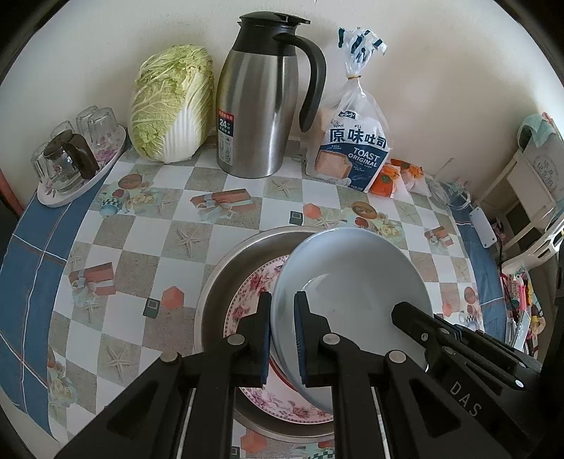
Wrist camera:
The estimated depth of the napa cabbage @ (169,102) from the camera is 228 mm.
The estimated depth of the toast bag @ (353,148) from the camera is 314 mm.
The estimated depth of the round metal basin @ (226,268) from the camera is 209 mm.
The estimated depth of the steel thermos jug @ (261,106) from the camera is 259 mm.
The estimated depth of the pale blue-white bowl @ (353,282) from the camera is 156 mm.
